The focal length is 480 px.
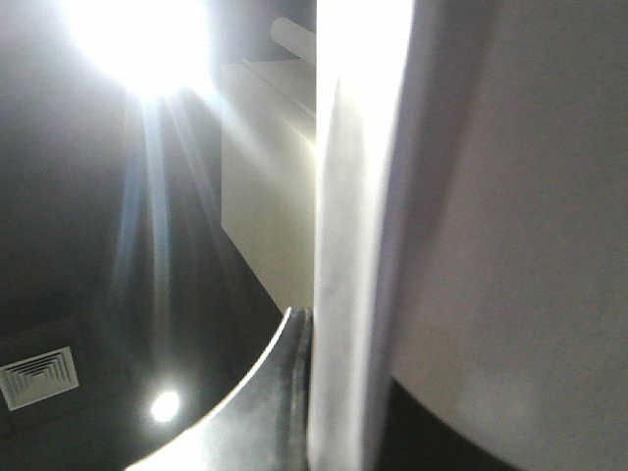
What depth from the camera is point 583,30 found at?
0.508 feet

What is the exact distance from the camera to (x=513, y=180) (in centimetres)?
15.8

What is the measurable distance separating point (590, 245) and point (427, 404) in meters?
0.092

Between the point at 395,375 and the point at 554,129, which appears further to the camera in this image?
the point at 554,129

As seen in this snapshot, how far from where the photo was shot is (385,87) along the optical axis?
0.090 metres

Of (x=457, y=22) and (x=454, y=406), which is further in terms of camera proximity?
(x=454, y=406)

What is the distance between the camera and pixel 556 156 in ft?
0.526

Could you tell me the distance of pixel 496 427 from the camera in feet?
0.675

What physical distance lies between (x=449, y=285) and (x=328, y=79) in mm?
88

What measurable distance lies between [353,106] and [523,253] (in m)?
0.105

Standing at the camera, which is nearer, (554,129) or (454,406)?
(554,129)

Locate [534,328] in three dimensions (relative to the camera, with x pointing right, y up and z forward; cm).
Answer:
(9.1, -4.4, 20.2)

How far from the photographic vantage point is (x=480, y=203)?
0.157 metres

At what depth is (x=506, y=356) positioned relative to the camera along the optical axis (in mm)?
205

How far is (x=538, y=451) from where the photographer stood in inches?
9.07

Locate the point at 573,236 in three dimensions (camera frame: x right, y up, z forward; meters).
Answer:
(0.095, -0.006, 0.180)

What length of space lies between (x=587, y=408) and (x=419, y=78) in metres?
0.190
